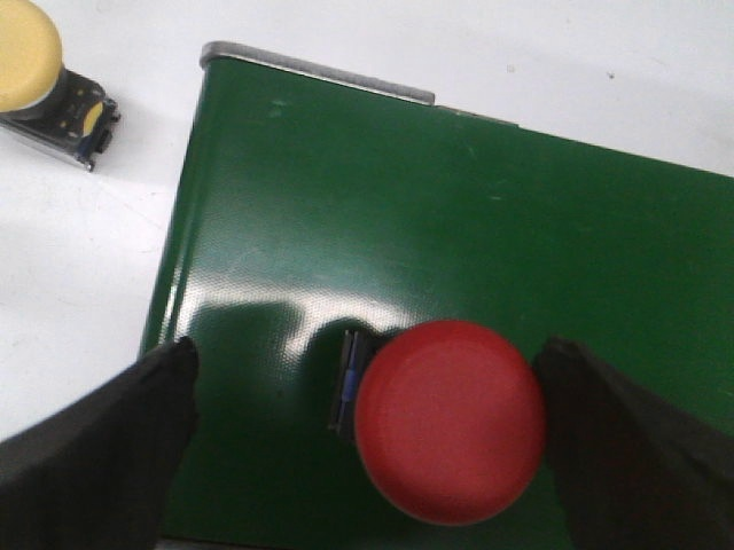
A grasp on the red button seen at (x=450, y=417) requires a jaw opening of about 3.9 centimeters.
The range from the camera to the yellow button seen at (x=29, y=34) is 17.1 centimeters.
